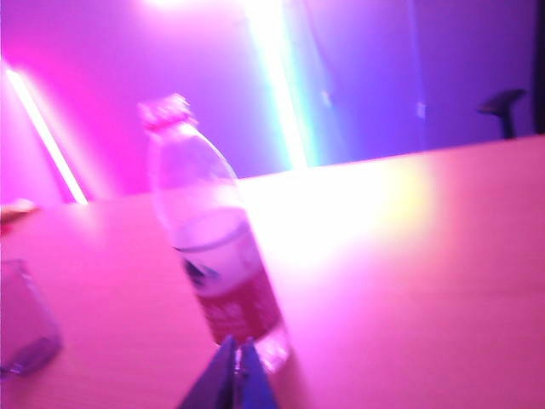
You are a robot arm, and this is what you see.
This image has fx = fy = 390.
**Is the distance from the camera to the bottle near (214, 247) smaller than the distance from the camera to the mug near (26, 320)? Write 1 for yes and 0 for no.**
1

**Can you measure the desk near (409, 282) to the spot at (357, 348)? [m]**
About 0.097 metres.

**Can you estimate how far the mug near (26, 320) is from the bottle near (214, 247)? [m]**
About 0.259 metres.

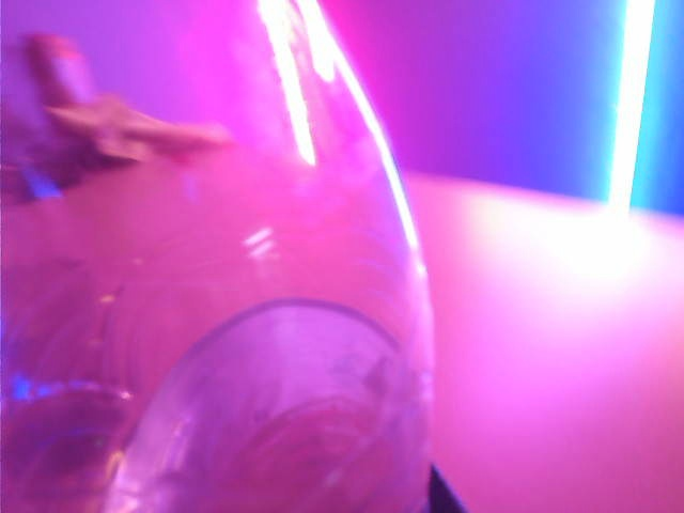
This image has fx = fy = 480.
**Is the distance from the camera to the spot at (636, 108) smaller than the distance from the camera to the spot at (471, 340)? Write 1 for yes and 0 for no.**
0

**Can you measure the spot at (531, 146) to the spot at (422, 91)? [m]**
About 0.471 metres.

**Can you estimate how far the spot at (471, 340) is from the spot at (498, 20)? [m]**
About 1.564 metres.

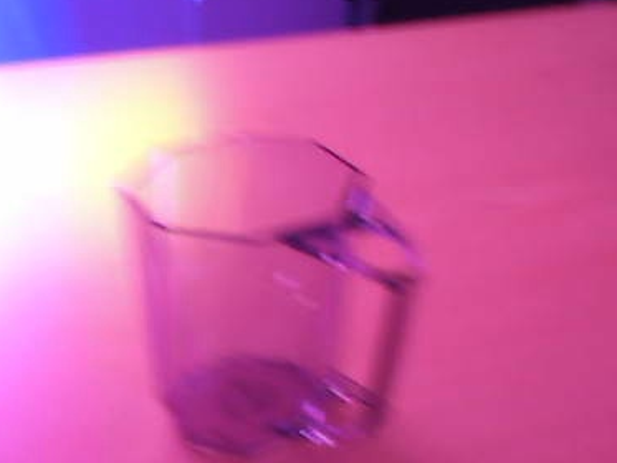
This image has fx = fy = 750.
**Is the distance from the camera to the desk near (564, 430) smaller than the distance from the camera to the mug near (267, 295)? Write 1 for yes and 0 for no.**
0

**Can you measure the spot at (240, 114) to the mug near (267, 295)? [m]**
About 0.368 metres.

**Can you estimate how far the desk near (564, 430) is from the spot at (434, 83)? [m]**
About 0.416 metres.

